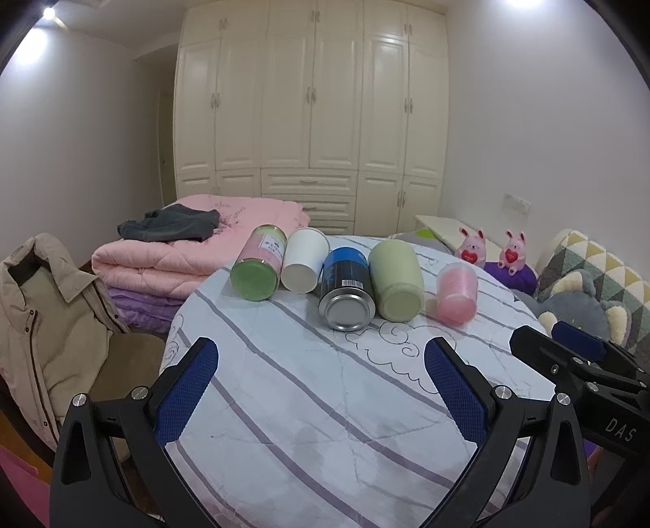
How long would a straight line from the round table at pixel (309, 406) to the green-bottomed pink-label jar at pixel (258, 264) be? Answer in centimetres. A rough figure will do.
approx. 19 centimetres

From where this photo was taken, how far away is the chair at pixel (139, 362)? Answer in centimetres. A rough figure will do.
approx. 51 centimetres

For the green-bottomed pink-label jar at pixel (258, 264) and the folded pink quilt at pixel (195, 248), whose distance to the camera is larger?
the folded pink quilt

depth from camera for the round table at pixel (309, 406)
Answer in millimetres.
approx. 192 millimetres

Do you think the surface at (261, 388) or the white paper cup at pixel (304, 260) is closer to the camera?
the surface at (261, 388)

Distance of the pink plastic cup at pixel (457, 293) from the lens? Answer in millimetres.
approx. 277 millimetres

